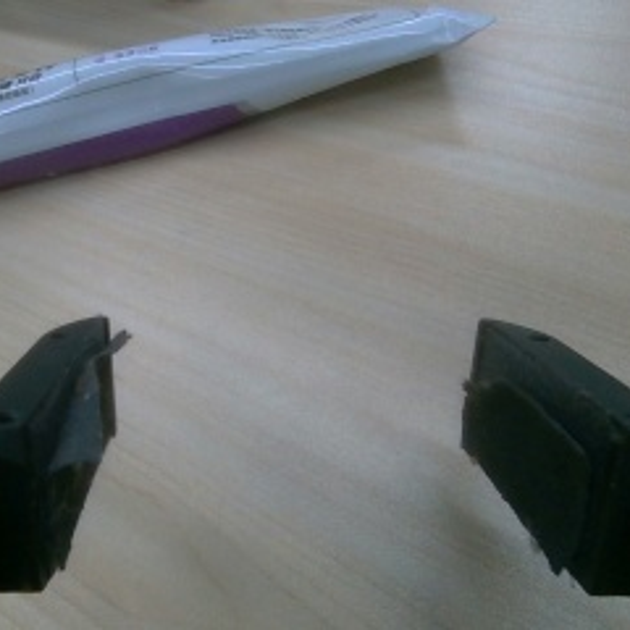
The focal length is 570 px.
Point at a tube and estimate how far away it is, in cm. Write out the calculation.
Position in the image: (169, 101)
Opposite edges: (159, 44), (184, 143)
Span in the image = √((184 - 159)² + (143 - 44)²) = 102 px
Physical span ≈ 3.0 cm
Depth = focal length × physical span / span in the image = 570 × 3.0 / 102 = 16.8 cm
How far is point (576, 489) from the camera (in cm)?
6.9
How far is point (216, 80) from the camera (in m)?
0.170
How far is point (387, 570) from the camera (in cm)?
11.4
